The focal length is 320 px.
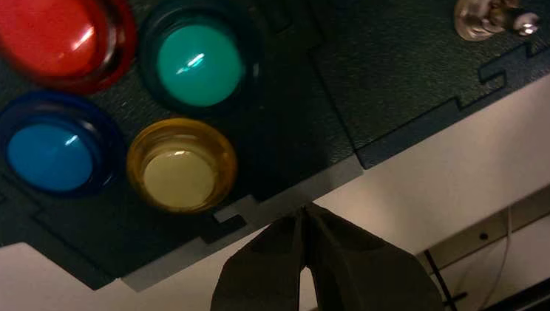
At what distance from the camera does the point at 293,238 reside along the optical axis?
9.8cm

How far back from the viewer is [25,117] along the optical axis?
0.278 ft

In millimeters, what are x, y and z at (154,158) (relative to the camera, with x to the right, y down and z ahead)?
(-34, 1, 91)

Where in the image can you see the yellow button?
(181, 165)

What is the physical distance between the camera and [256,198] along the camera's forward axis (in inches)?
4.58

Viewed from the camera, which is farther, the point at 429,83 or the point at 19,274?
the point at 19,274

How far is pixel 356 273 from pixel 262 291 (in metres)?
0.02

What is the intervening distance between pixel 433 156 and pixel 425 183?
0.02 metres

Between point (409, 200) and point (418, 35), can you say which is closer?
point (418, 35)

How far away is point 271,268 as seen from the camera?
79 mm

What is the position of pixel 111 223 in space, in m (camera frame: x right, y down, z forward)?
(-0.058, 0.024, 0.114)

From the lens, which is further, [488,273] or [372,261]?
[488,273]

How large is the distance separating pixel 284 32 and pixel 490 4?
0.199ft

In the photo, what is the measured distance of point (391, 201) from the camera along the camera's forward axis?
238mm

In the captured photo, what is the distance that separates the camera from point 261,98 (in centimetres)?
9.9

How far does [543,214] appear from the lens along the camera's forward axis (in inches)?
14.84

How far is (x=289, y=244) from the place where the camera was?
93mm
